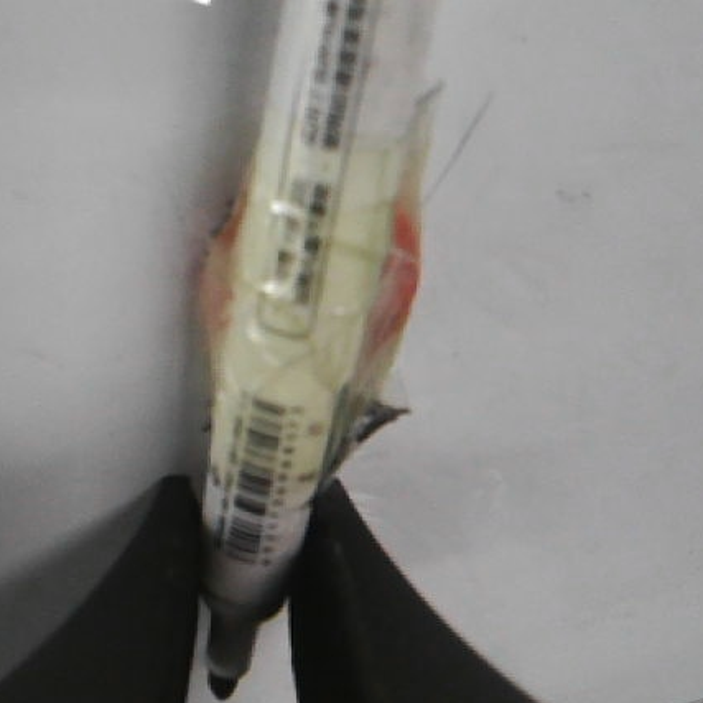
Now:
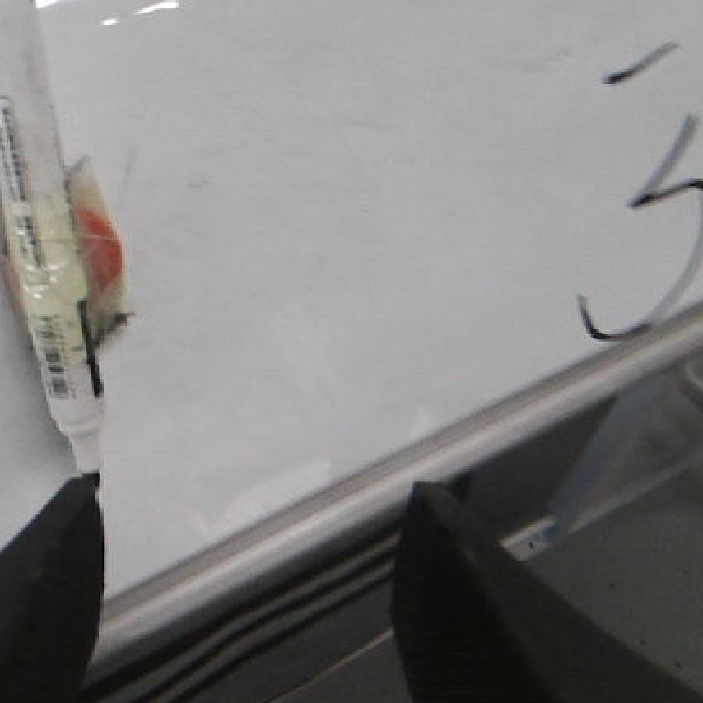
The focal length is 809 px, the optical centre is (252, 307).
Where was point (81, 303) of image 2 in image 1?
[344, 388]
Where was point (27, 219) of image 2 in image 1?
[320, 192]
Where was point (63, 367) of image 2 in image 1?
[268, 508]
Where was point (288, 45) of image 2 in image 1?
out of view
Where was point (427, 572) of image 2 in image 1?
on the gripper
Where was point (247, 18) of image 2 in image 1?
out of view
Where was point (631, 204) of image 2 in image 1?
out of view
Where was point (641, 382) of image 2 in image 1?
out of view
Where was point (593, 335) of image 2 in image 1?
out of view
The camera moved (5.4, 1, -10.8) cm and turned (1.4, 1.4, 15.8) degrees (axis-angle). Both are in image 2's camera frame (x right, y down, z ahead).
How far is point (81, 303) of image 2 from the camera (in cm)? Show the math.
Same point in image 1: (344, 388)
Lens distortion: small
With the camera's turn undone = (344, 388) rotated by (-1.4, -1.4, -15.8) degrees = (346, 382)
Shift in x = 346 − 81 = 265 px
Pixels from centre = 346 − 252 = 94 px
Depth = (focal length × move right − pixels from centre × move ahead) ÷ shift = (809 × 5.4 − 94 × (-10.8)) ÷ 265 = (4368.6 − (-1015.2)) ÷ 265 = 5383.8 ÷ 265 = 20.3 cm
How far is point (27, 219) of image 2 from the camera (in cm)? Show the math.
Same point in image 1: (320, 192)
Lens distortion: small
With the camera's turn undone = (320, 192) rotated by (-1.4, -1.4, -15.8) degrees = (269, 201)
Shift in x = 269 − 27 = 242 px
Pixels from centre = 269 − 252 = 17 px
Depth = (focal length × move right − pixels from centre × move ahead) ÷ shift = (809 × 5.4 − 17 × (-10.8)) ÷ 242 = (4368.6 − (-183.6)) ÷ 242 = 4552.2 ÷ 242 = 18.8 cm
